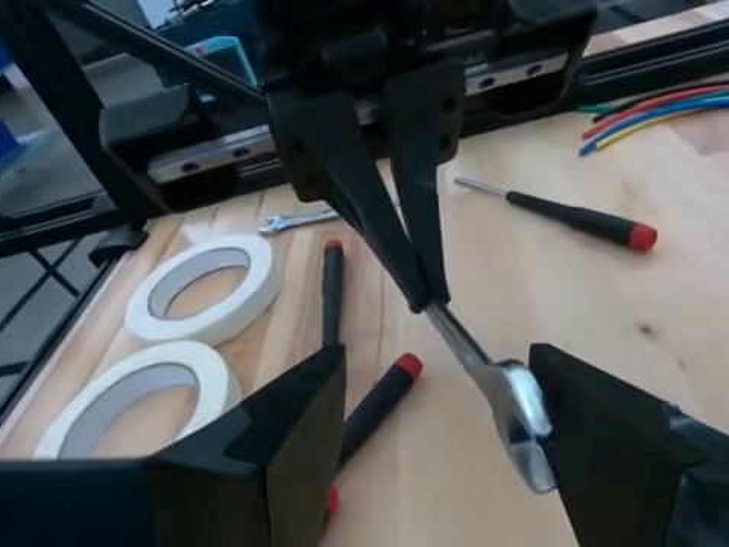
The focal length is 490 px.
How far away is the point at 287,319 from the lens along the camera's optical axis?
330 mm

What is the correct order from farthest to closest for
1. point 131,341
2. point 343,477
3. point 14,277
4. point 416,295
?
point 14,277 > point 131,341 > point 343,477 > point 416,295

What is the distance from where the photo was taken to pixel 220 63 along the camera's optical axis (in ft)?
6.964

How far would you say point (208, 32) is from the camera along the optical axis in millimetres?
2073

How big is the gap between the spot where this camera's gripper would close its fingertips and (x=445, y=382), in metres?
0.150

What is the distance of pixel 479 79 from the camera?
0.189 m

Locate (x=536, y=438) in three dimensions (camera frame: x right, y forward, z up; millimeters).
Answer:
(32, 89, -31)

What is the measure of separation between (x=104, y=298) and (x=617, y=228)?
40.4cm

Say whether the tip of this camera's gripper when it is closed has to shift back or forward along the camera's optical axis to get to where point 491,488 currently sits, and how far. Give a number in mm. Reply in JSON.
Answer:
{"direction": "forward", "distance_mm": 94}

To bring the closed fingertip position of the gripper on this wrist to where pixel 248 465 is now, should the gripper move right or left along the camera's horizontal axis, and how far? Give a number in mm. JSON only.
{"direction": "left", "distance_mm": 30}

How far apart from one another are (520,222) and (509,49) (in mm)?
167

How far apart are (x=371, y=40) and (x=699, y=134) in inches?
12.01

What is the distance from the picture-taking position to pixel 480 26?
177mm

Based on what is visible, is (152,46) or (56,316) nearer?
(152,46)

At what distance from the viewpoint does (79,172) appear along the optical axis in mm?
3651

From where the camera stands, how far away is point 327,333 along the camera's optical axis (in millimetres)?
300

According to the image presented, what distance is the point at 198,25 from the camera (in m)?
2.056

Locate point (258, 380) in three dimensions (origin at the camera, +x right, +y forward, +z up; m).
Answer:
(-0.062, 0.296, -0.064)

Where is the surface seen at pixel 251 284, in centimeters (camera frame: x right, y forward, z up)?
(-7.7, 34.2, -0.8)

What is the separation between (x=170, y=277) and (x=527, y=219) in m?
0.275

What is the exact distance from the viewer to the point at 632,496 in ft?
0.214

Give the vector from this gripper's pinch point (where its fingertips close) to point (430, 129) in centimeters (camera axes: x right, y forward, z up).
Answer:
(0.7, 6.4, 7.0)

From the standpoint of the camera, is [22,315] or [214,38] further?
[22,315]

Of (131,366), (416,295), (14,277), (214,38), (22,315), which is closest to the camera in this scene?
(416,295)

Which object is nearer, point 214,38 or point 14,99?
point 214,38

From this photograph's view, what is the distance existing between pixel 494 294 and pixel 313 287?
0.129 meters

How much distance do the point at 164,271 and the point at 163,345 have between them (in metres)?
0.097
